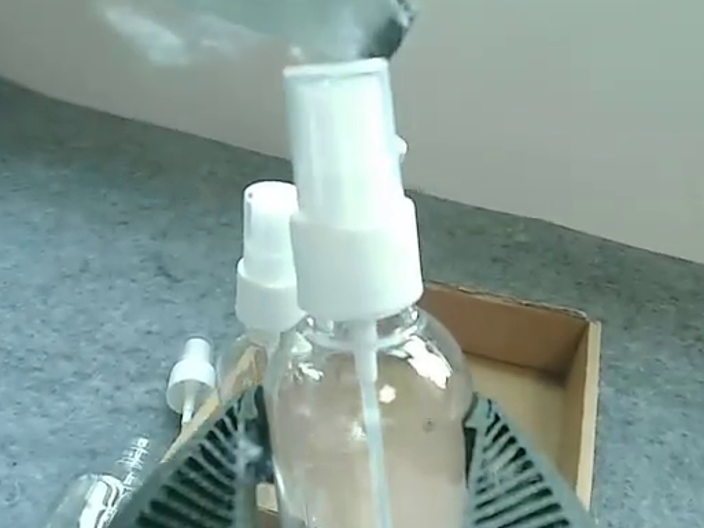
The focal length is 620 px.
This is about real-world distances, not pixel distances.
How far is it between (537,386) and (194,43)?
1.351 feet

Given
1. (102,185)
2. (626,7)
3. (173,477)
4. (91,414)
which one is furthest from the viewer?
(102,185)

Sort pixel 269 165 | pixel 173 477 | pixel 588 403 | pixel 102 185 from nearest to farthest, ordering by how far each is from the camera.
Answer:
pixel 173 477 → pixel 588 403 → pixel 102 185 → pixel 269 165

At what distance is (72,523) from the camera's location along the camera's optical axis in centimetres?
25.3

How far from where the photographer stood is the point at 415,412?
0.109 meters

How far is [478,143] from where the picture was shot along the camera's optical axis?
0.467 meters

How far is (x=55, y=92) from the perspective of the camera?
0.656 m

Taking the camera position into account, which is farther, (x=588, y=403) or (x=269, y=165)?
(x=269, y=165)

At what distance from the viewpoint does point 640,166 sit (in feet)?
1.376

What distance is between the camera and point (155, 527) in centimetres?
8.8

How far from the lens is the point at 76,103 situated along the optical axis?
0.647m

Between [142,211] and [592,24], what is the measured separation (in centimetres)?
33.6

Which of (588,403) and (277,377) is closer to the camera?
(277,377)

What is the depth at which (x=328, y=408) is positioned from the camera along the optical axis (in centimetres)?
10.9

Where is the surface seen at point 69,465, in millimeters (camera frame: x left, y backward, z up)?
(124, -277, -89)

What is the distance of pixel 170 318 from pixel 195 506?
0.282 metres

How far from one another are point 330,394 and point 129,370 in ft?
0.810

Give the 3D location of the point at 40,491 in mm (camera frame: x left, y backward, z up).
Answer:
(130, -265, -96)

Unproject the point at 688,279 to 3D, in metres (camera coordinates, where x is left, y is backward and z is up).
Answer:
(-0.229, -0.411, -0.010)

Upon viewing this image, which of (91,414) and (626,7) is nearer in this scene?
(91,414)

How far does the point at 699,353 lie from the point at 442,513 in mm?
299

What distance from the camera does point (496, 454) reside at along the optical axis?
0.104 m

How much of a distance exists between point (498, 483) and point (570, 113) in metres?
0.379
